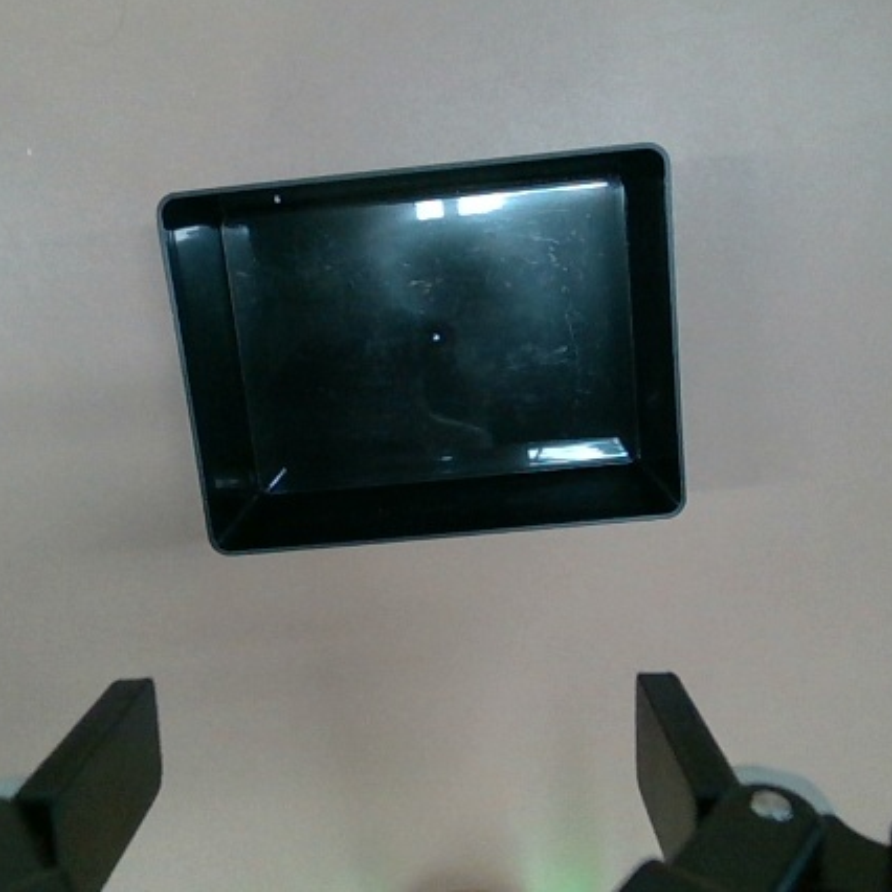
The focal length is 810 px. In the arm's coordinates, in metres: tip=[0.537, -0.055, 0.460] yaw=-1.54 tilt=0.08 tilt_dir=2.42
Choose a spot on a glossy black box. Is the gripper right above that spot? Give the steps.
Glossy black box: pixel (430, 352)
Going straight down, the gripper lands at: (464, 368)
Offset right in the image ~ -0.025 m
Offset up in the image ~ 0.013 m
Image right, in the arm's axes = (cos(yaw), sin(yaw)) = (cos(-1.54), sin(-1.54)) = (0.031, -1.000)
Image up, in the arm's axes = (-sin(yaw), cos(yaw)) = (1.000, 0.031)
Move = offset right * image right + offset up * image up = -0.025 * (0.031, -1.000) + 0.013 * (1.000, 0.031) = (0.012, 0.025) m
Target = tip + move = (0.537, -0.055) + (0.012, 0.025) = (0.549, -0.030) m
Distance to move = sqrt(0.012**2 + 0.025**2) = 0.028 m
Lined up (within 0.02 m)? 0.028 >= 0.02, so no
